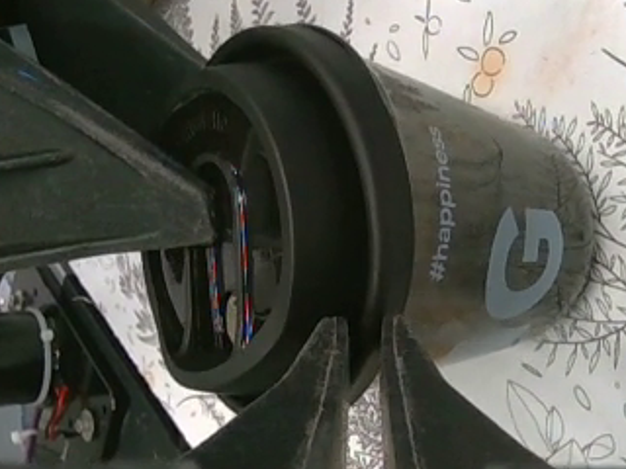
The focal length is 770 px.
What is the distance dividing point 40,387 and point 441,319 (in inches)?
15.86

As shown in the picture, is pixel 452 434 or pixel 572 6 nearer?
pixel 452 434

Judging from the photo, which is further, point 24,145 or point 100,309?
point 100,309

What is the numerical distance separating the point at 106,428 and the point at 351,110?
36.5 centimetres

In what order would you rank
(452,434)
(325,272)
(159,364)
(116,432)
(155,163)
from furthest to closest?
(116,432) → (159,364) → (155,163) → (325,272) → (452,434)

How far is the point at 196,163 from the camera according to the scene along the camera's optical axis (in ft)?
0.585

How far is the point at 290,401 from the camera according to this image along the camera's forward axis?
101 mm

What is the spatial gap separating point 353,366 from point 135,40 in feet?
0.390

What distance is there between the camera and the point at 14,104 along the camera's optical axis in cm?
17.4

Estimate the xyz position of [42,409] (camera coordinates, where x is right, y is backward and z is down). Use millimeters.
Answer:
(-186, -544, 121)

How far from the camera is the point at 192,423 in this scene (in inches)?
15.44

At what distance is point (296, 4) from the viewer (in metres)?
0.333

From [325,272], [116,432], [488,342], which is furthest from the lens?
[116,432]

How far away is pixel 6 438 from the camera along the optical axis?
2.040ft

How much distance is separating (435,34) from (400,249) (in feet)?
0.459

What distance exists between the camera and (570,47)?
22.3 centimetres

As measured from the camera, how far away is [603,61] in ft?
0.700

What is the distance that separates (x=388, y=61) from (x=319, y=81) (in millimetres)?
135

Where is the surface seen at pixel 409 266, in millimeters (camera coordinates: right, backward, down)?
(19, -153, 6)

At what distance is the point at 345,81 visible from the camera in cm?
15.3

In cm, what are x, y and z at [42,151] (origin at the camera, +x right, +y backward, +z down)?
(-6.0, -17.6, -1.8)

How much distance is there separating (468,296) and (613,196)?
65mm
